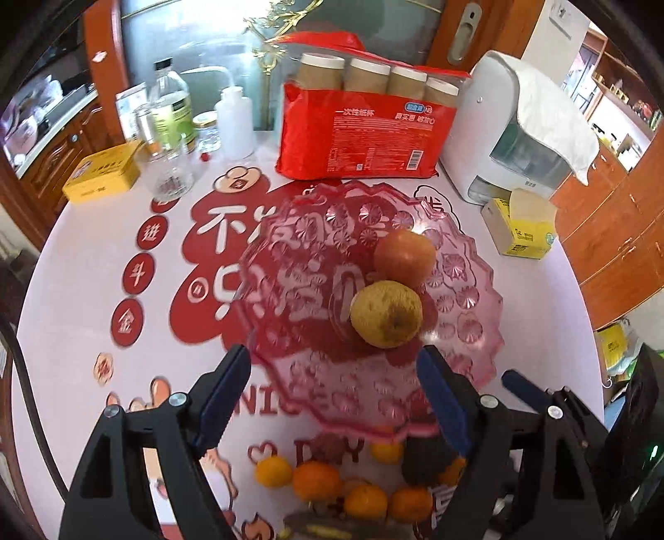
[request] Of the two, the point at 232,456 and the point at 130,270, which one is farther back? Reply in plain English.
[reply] Of the point at 232,456 and the point at 130,270, the camera is farther from the point at 130,270.
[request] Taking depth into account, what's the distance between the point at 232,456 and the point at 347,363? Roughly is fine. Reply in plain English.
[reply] From the point at 232,456 to the point at 347,363 it is 16 centimeters.
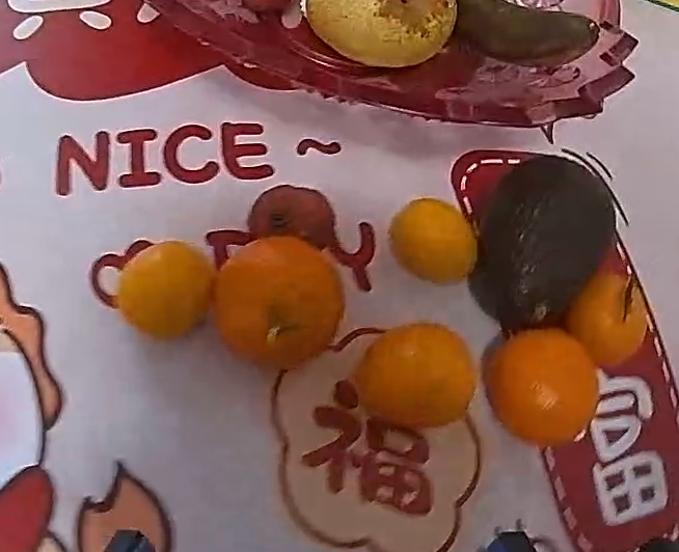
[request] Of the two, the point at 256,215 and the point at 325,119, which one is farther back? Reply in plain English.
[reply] Of the point at 256,215 and the point at 325,119, the camera is farther from the point at 325,119.
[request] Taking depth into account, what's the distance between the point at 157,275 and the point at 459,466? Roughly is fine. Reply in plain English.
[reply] From the point at 157,275 to the point at 459,466 it is 13 centimeters.
